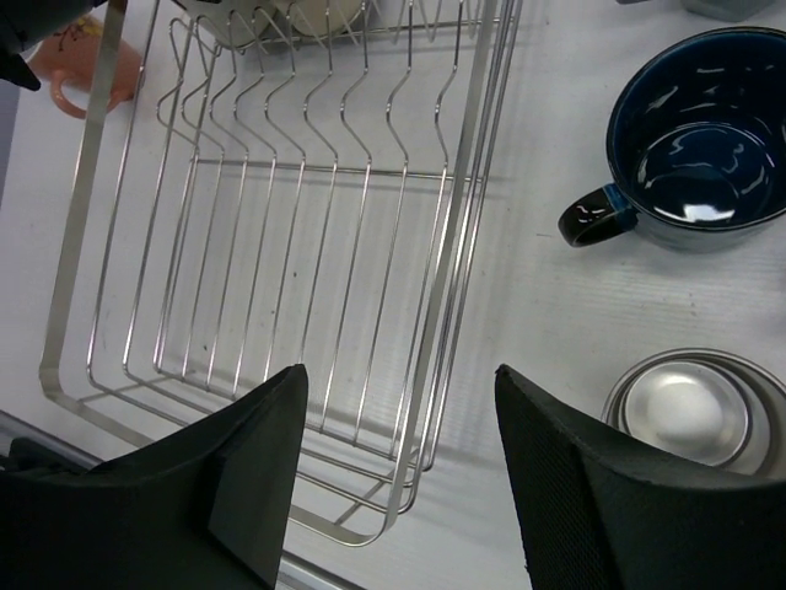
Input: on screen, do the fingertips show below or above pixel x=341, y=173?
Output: The fingertips appear below pixel x=341, y=173 in the camera image.
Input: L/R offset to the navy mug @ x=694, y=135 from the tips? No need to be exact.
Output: 17 cm to the right, approximately.
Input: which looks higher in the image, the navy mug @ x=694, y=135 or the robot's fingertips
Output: In the image, the navy mug @ x=694, y=135 appears higher than the robot's fingertips.
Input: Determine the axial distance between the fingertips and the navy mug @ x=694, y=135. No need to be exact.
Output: 17 cm forward.
